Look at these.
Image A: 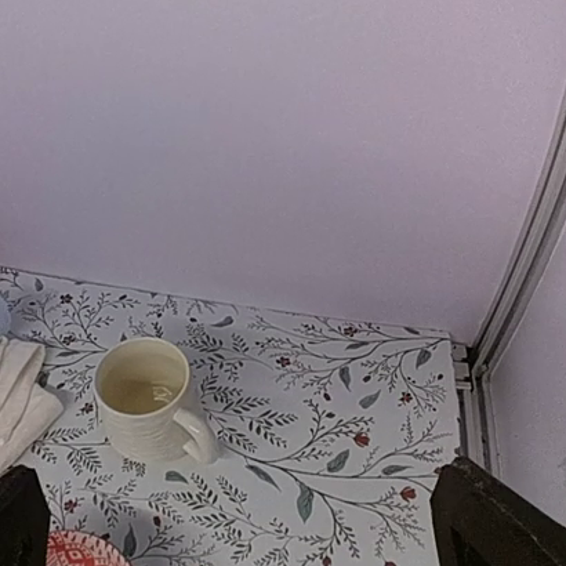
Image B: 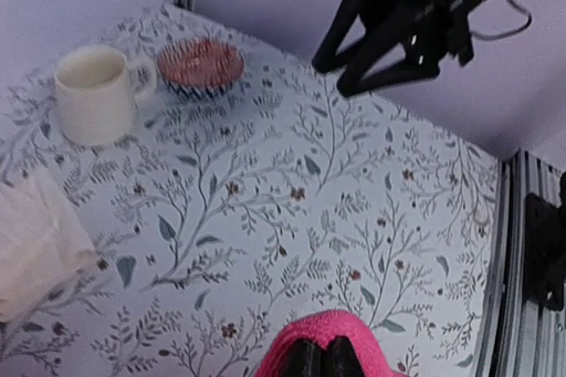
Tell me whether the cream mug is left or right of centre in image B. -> Left.
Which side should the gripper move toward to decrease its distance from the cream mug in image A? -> Left.
